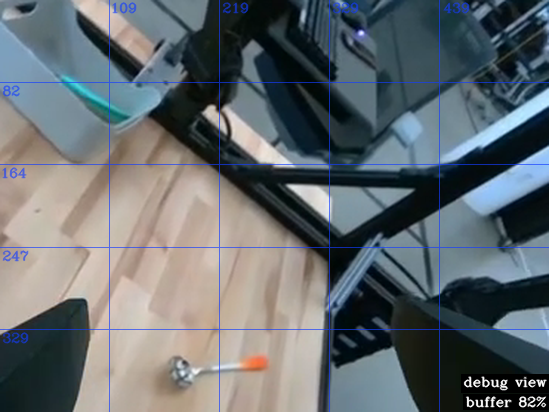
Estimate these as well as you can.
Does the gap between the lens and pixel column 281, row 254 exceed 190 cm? No
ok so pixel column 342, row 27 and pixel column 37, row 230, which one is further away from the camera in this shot Pixel column 342, row 27
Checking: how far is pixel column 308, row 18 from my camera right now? 117.8 cm
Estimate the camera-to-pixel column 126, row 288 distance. 51.8 cm
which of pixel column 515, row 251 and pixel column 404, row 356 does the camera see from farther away Pixel column 515, row 251
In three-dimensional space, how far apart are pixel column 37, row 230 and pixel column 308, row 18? 90.3 cm
